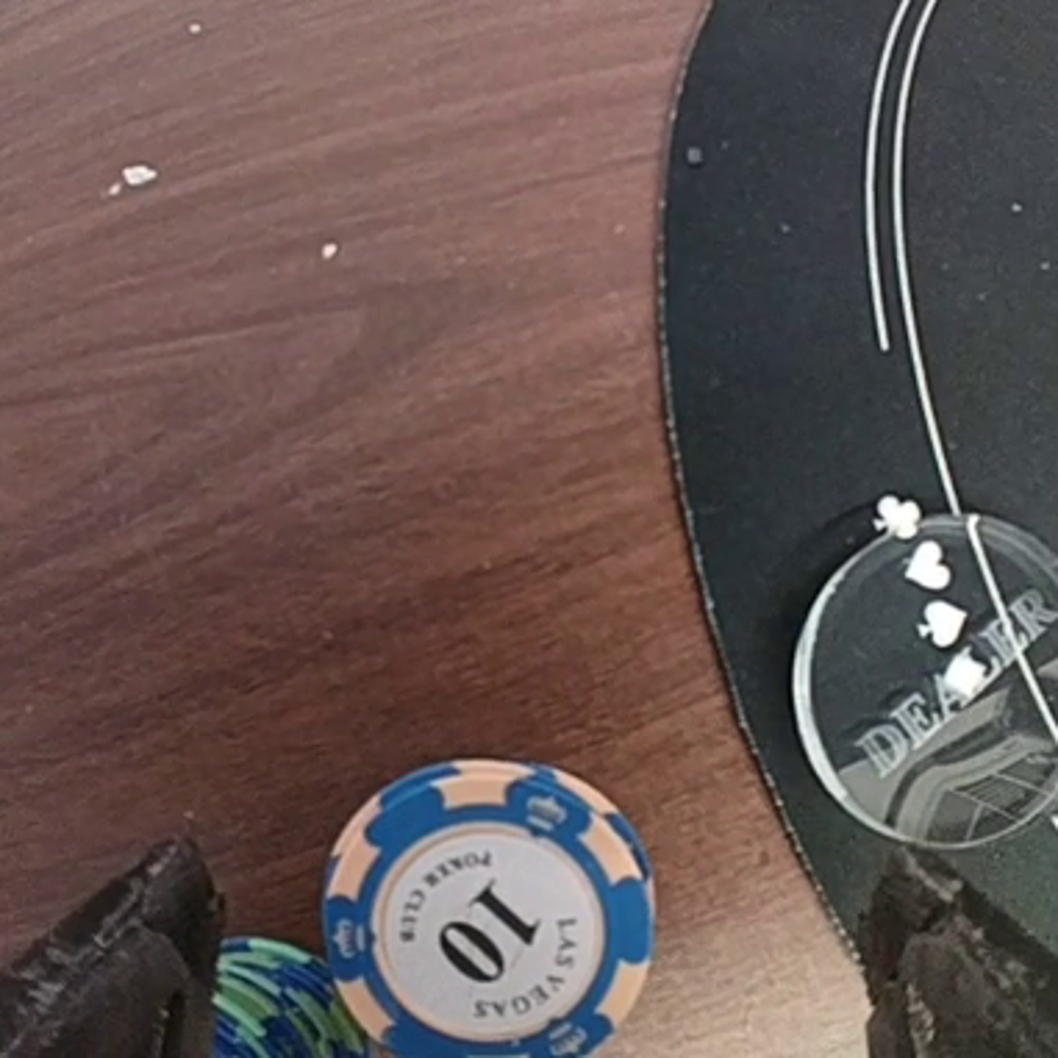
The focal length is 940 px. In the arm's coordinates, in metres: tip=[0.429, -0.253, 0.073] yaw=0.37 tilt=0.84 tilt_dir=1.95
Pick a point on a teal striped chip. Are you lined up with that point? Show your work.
Teal striped chip: pixel (262, 1009)
Where the gripper would land if it went straight down: (541, 895)
Error right in the picture ~ -0.042 m
Error up in the picture ~ -0.022 m
Picture right, in the arm's axes = (cos(yaw), sin(yaw)) = (cos(0.37), sin(0.37)) = (0.932, 0.362)
Picture up, in the arm's axes = (-sin(yaw), cos(yaw)) = (-0.362, 0.932)
Move = error right * picture right + error up * picture up = -0.042 * (0.932, 0.362) + (-0.022) * (-0.362, 0.932) = (-0.031, -0.036) m
Target = tip + move = (0.429, -0.253) + (-0.031, -0.036) = (0.398, -0.289) m
Length of the move = sqrt((-0.031)**2 + (-0.036)**2) = 0.048 m
Lined up (within 0.02 m)? 0.048 >= 0.02, so no
